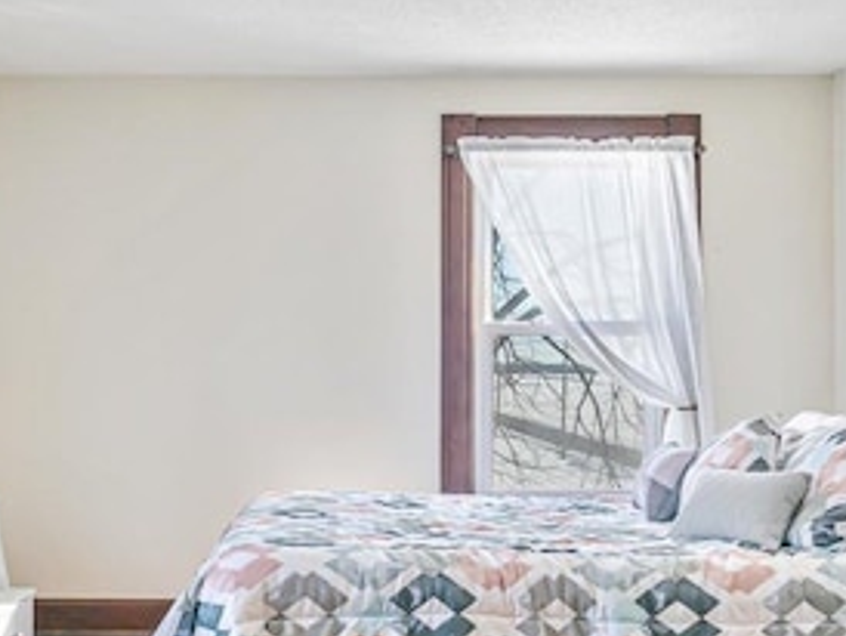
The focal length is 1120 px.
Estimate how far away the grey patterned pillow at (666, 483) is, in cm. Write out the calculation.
Edge pixels: (676, 444), (649, 521)
Physical size ≈ 27.8 cm
Size in pixels = √((676 - 649)² + (521 - 444)²) = 82 px
Depth = focal length × physical size / size in pixels = 1120 × 27.8 / 82 = 379.7 cm
